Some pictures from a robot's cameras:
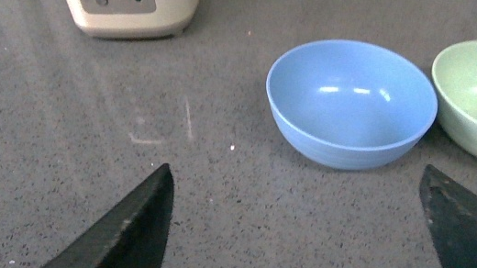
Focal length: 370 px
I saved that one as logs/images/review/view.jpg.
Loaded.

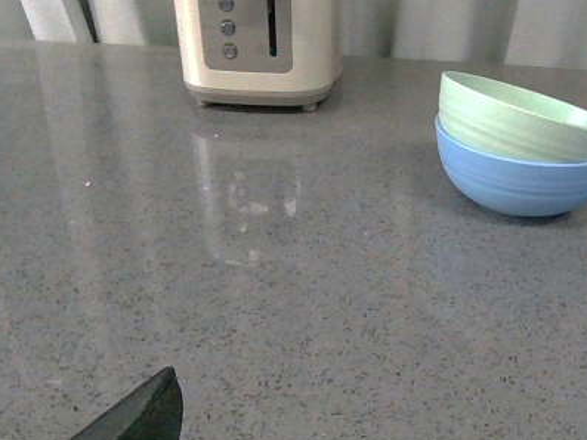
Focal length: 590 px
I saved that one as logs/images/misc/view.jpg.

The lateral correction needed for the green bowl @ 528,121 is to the right.
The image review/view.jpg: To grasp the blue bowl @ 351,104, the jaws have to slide right.
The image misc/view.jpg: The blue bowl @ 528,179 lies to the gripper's right.
